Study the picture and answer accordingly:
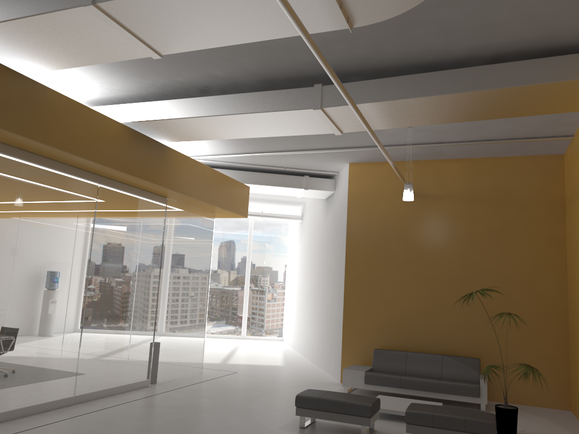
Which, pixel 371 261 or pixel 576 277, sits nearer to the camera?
pixel 576 277

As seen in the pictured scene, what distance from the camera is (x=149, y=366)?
860 cm

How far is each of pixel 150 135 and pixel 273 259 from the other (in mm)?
10808

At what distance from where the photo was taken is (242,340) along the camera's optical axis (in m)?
17.3

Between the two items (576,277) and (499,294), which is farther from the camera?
(499,294)

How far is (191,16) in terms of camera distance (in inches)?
176

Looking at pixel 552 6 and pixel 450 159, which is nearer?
pixel 552 6

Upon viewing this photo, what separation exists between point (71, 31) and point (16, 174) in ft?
7.24

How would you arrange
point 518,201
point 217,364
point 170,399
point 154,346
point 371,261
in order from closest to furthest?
1. point 170,399
2. point 154,346
3. point 518,201
4. point 371,261
5. point 217,364

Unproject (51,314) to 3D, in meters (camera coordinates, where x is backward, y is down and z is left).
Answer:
(-6.65, 1.29, 3.16)

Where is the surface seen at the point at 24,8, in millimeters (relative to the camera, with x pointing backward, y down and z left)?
(-4686, -1952, 2476)

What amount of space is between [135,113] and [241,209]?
3.88 m

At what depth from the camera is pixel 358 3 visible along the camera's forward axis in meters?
4.15

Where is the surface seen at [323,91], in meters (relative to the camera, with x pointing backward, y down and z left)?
(-6.28, -1.57, -0.42)

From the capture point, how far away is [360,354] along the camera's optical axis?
991 centimetres

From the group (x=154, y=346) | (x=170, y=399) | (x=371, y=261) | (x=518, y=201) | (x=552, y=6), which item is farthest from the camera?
(x=371, y=261)

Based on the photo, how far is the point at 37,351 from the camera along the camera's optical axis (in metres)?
6.45

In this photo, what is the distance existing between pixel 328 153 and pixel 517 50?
4.85 metres

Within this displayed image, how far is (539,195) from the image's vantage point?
30.2 feet

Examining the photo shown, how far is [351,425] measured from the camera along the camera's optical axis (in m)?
6.75

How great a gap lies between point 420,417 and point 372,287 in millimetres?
4248

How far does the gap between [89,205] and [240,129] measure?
8.07ft

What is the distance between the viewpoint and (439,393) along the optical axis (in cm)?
833
